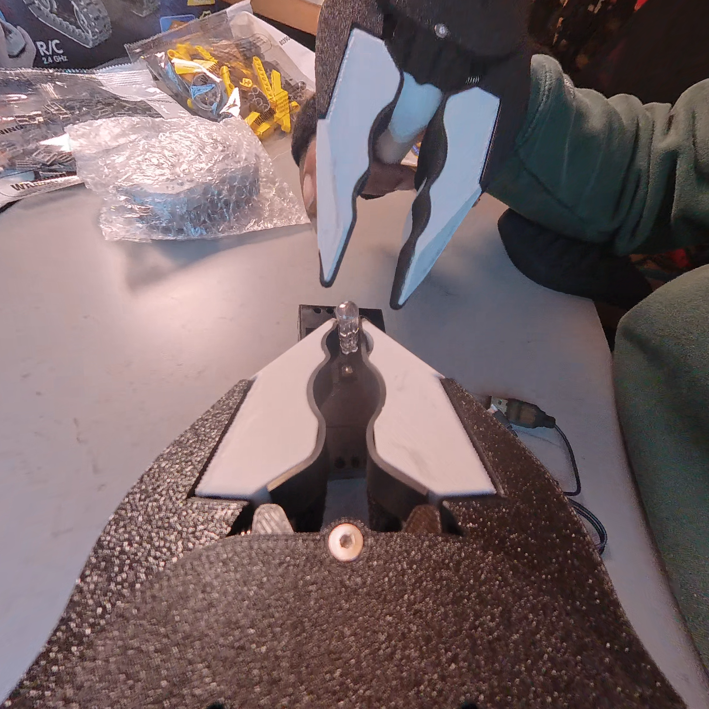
What's the depth to the surface at (222, 502)?
(A) 63 millimetres
(B) 99 millimetres
(A)
Depth estimate for the surface at (584, 593), please.
(A) 104 millimetres
(B) 49 millimetres
(B)
How far away does the surface at (619, 205) sit from the point where this was shot?
(A) 278 millimetres
(B) 141 millimetres
(A)
